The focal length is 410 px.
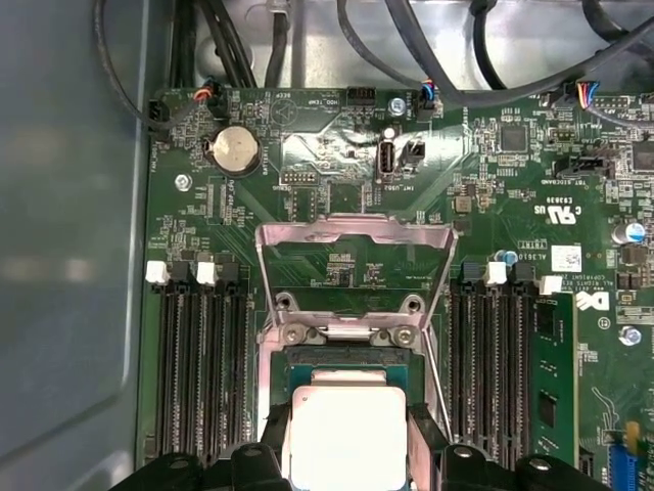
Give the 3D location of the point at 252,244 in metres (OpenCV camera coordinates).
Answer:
(-0.031, -0.002, 0.178)

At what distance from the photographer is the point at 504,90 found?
0.171 metres

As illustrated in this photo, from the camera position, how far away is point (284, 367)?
0.562 feet

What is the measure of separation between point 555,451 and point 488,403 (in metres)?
0.028

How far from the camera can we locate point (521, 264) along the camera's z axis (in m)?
0.158

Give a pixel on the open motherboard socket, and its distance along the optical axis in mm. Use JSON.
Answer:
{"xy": [342, 358], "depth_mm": 157}

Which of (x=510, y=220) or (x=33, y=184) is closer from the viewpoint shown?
(x=33, y=184)

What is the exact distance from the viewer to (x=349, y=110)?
18.1 cm

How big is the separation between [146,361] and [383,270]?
0.109 metres

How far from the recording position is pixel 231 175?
0.179m

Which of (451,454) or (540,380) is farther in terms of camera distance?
(540,380)

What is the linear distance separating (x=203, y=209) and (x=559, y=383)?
0.158 meters

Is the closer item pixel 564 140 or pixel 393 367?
pixel 393 367

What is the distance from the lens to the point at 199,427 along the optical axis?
0.562 feet

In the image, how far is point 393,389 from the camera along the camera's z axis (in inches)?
5.77

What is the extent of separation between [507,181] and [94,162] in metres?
0.166

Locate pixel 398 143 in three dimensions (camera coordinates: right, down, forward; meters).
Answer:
(0.032, -0.047, 0.179)

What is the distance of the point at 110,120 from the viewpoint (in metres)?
0.155

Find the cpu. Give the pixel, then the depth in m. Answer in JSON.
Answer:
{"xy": [347, 435], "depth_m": 0.147}
